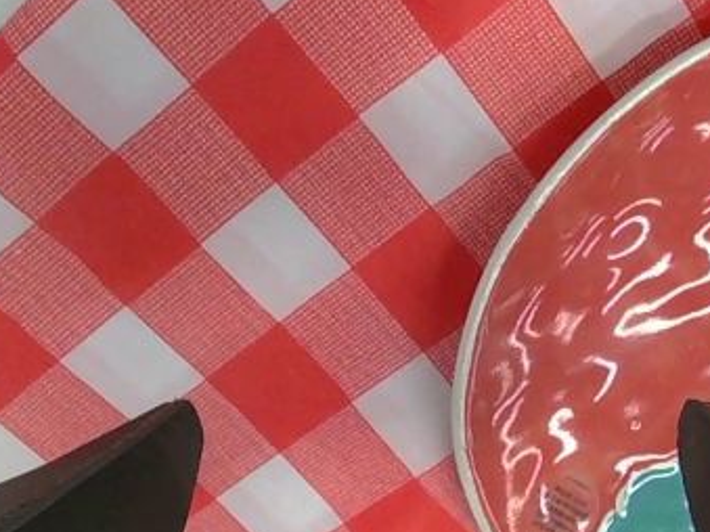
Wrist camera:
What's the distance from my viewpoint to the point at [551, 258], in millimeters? About 215 mm.
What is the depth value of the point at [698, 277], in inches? 8.8 in, roughly.
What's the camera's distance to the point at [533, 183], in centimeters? Close to 22.5 cm.
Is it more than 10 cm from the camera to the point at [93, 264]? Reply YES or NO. YES
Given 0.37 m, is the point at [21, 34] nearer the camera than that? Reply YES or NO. YES
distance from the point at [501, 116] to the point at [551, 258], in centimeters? That's roughly 4.0 cm.
